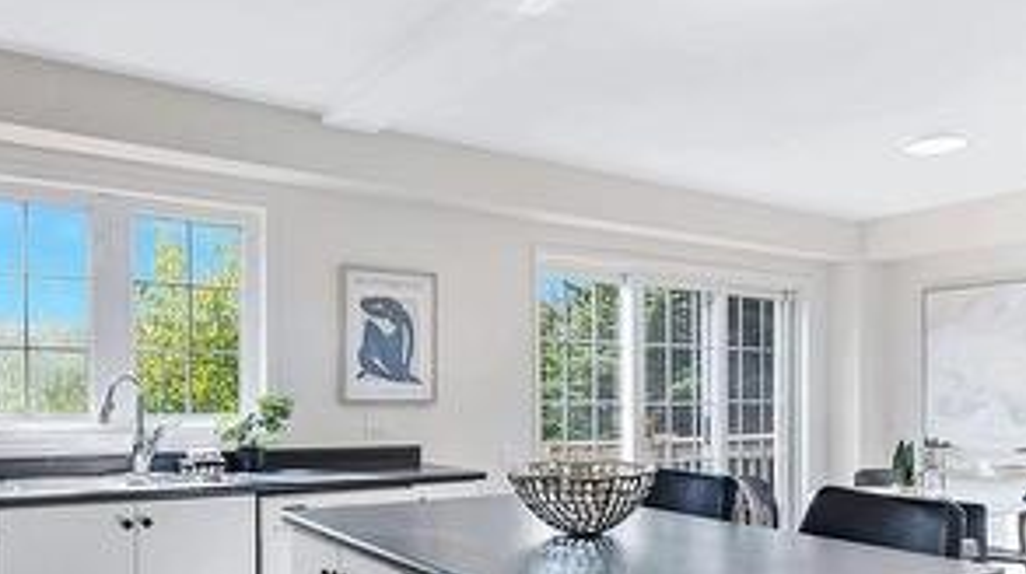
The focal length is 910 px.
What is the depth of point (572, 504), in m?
1.937
